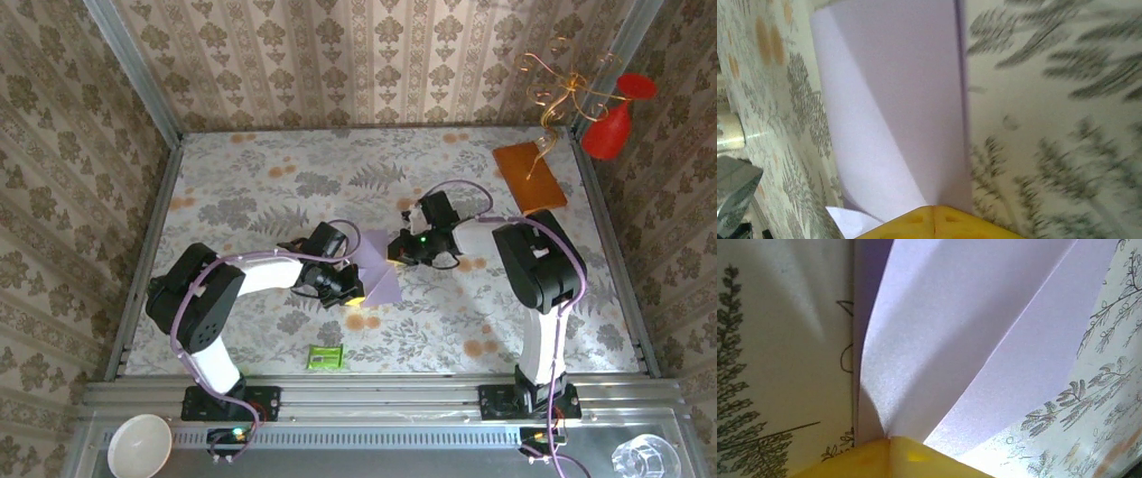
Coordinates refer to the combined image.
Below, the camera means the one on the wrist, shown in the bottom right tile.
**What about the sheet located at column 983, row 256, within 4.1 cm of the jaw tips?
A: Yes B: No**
B

